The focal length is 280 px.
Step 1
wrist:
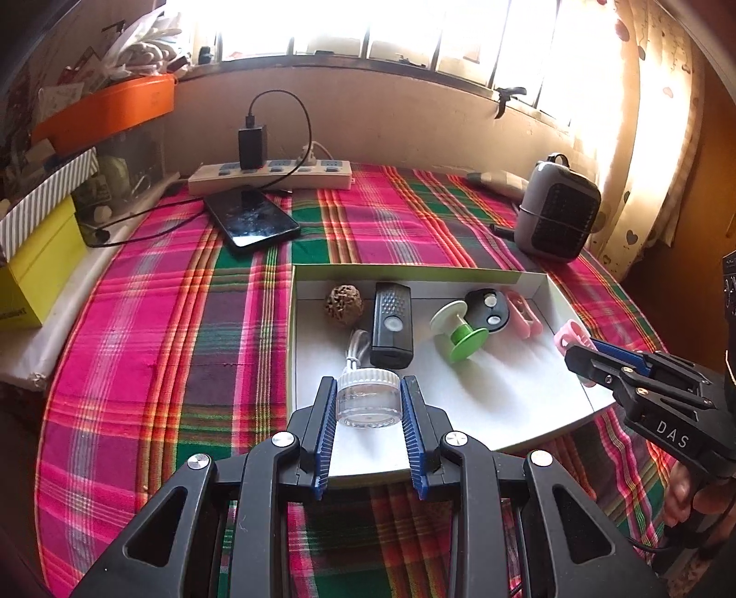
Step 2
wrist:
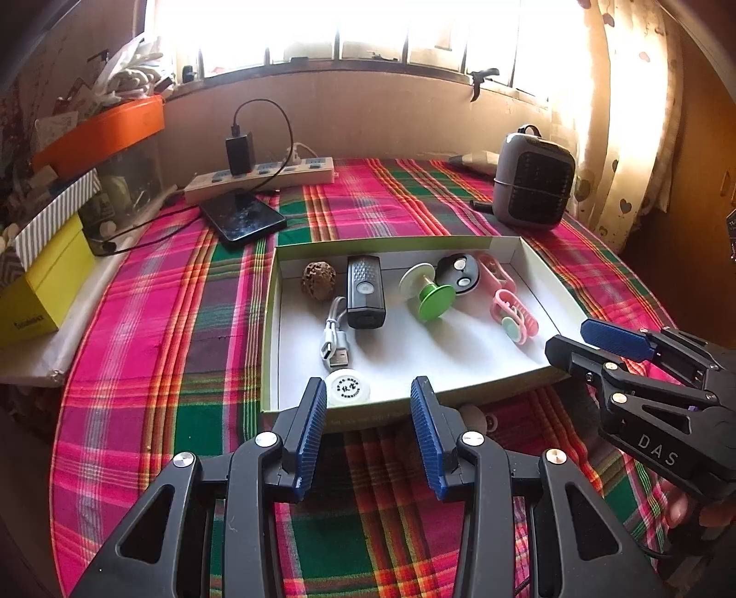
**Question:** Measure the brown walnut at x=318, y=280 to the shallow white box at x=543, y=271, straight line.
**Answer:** 8.0 inches

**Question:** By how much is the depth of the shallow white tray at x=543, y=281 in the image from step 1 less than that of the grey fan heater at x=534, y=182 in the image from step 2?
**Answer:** 1.9 inches

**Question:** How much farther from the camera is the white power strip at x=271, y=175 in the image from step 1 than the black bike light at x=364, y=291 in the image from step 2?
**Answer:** 6.0 inches

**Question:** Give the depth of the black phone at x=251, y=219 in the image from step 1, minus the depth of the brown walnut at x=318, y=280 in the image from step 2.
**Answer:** 3.0 inches

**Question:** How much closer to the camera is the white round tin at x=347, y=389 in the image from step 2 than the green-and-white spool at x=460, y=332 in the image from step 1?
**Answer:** 1.4 inches

